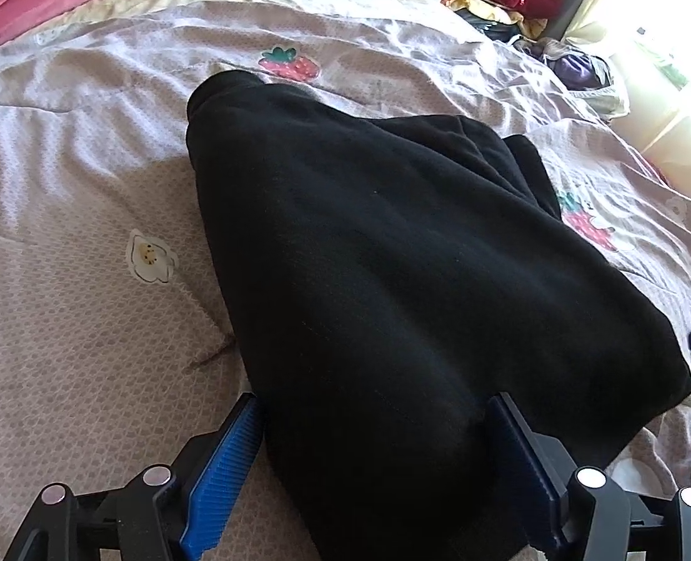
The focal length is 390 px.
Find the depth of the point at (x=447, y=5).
1184 millimeters
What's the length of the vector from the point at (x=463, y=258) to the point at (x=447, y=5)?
1542 millimeters
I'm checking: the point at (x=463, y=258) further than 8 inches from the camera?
no
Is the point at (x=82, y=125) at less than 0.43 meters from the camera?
yes
